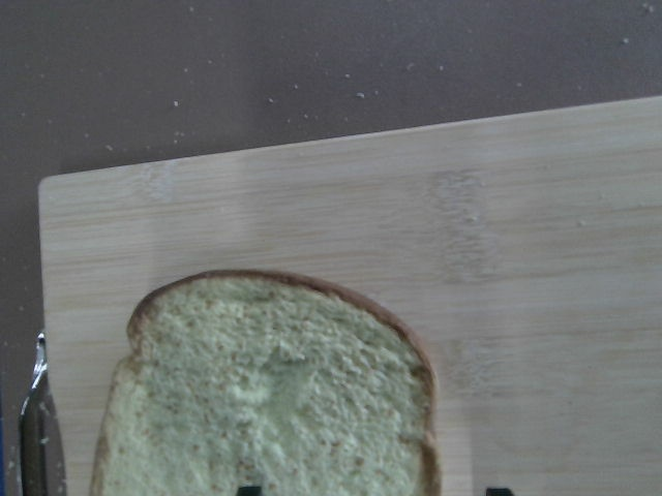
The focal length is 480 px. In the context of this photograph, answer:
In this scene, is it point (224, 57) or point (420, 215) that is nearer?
point (420, 215)

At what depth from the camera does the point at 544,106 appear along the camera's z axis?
175 mm

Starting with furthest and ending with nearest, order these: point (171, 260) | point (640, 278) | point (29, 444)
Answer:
point (29, 444) → point (171, 260) → point (640, 278)

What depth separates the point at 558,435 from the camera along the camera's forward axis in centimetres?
15.7

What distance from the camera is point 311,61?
0.191 m

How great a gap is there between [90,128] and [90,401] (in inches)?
4.47

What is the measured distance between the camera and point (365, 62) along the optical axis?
0.613 feet

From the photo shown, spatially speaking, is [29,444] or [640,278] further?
[29,444]

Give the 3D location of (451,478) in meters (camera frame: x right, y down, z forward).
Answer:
(0.040, 0.079, 0.162)

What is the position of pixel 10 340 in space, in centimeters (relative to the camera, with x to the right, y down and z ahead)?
(-14.1, 4.1, 20.9)

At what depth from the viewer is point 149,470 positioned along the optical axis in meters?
0.160

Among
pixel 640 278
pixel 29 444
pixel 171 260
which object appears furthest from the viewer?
pixel 29 444

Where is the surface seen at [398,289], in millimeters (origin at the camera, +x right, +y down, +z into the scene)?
(23, 15, 167)

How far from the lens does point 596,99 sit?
0.172m

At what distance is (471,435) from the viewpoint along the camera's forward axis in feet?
0.530

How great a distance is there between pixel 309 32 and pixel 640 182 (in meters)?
0.132

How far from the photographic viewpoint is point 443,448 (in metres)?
0.163

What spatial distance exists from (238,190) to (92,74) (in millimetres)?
92

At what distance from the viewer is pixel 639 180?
155 millimetres

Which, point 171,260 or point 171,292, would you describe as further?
point 171,260

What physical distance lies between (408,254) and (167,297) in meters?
0.083

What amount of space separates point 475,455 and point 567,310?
57 mm

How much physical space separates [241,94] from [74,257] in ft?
0.304
